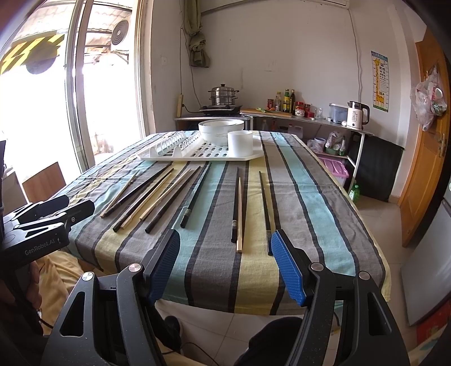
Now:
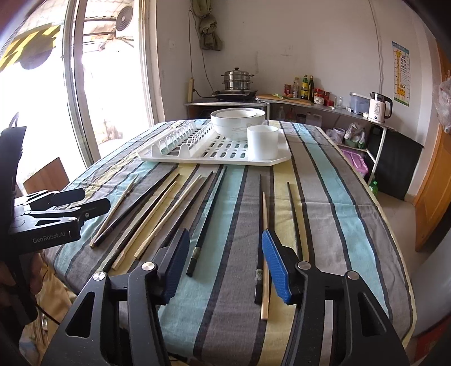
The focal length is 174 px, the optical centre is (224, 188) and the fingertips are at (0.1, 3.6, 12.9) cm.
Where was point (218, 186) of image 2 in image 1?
[204, 175]
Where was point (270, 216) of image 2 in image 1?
[243, 192]
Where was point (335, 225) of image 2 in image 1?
[297, 197]
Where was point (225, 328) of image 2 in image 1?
[209, 258]
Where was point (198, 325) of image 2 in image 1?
[189, 257]
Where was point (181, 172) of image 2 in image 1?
[174, 167]
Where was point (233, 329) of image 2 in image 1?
[215, 259]
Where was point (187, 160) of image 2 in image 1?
[180, 158]
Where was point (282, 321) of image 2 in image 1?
[254, 253]
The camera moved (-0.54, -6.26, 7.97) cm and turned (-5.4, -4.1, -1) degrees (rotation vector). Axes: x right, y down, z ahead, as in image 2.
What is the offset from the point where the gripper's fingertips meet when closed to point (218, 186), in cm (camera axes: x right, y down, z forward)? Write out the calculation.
In image 1: (204, 175)
Lens distortion: small
Corrected for the turn = (204, 175) rotated by (5.4, 4.1, 1) degrees = (217, 158)
Disparity in y = 158 − 186 = -28 px
Pixels from centre = 158 − 188 = -30 px
Depth = (focal length × move down − pixels from centre × move ahead) / disparity = (174 × (-6.26) − (-30) × 7.97) / (-28) = (-1089.24 − (-239.1)) / (-28) = -850.14 / (-28) = 30.4 cm
Right of the camera = (x − centre x) × depth / focal length = (218 − 224) × 30.4 / 174 = -1.0 cm
Down from the camera = (y − centre y) × depth / focal length = (186 − 188) × 30.4 / 174 = -0.3 cm
Offset = (right, down, depth) − fingertips = (-1.0, -0.3, 30.4) − (0.1, 3.6, 12.9) = (-1.1, -3.9, 17.5) cm
Between the fingers? no
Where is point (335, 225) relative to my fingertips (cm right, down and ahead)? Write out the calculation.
In image 1: (297, 197)
Lens distortion: too large to triangulate
Estimated depth ≈ 21.1 cm
Right of the camera ≈ 16.2 cm
Down from the camera ≈ 5.2 cm
Offset = (right, down, depth) − fingertips = (16.2, 5.2, 21.1) − (0.1, 3.6, 12.9) = (16.1, 1.6, 8.2) cm
Between the fingers? no
